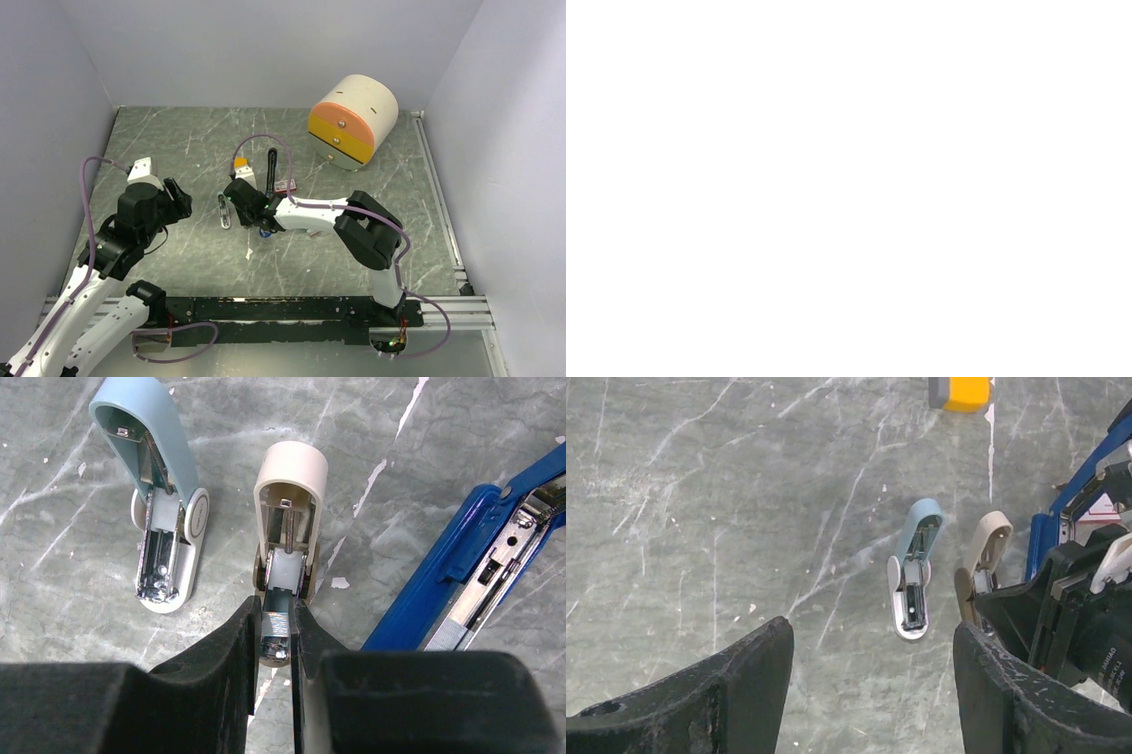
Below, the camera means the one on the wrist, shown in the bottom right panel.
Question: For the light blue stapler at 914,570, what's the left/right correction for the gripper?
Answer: right: 2.3 centimeters

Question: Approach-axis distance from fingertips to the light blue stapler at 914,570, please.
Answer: approximately 14.5 centimeters

